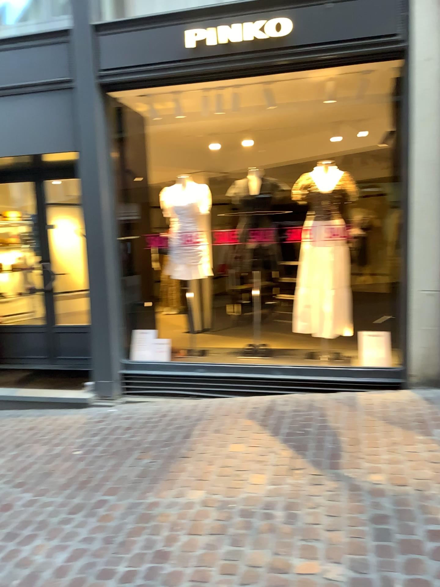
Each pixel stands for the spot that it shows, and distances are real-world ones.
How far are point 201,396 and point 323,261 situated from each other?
1.61 m

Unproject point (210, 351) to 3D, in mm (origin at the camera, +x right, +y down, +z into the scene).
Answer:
(-76, 593, 4543)

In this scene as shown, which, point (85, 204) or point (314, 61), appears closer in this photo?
point (314, 61)

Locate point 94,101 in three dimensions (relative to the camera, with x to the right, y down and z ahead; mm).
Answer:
(-1081, -1608, 4219)

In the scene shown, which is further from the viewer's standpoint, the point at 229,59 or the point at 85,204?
the point at 85,204

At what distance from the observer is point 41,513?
8.71ft

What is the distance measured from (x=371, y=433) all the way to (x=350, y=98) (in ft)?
9.80

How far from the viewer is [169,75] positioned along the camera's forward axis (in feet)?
13.3

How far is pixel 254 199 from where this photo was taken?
4.41 m

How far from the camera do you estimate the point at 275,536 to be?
218cm

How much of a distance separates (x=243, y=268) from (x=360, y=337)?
1203mm

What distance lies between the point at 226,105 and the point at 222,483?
336 cm

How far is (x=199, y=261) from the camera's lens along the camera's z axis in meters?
4.57

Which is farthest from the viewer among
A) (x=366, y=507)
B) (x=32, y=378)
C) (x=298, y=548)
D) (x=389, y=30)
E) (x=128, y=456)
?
(x=32, y=378)

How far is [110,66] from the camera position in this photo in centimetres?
414

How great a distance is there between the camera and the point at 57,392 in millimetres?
4598

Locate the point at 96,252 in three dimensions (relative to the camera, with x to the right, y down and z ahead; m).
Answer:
(-1.11, -0.32, 4.43)

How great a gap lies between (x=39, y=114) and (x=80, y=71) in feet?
1.77

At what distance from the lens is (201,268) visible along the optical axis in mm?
4598

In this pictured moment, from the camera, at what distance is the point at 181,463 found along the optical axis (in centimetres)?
302

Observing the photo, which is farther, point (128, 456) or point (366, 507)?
point (128, 456)

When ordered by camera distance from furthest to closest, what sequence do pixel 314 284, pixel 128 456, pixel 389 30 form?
pixel 314 284
pixel 389 30
pixel 128 456

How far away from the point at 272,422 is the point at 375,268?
5.33ft
